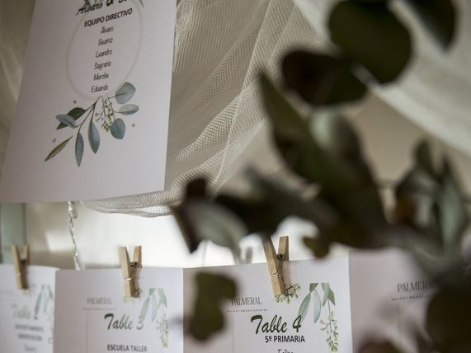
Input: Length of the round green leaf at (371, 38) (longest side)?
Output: About 4.0 centimeters
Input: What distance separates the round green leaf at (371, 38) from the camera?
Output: About 46.2 centimeters
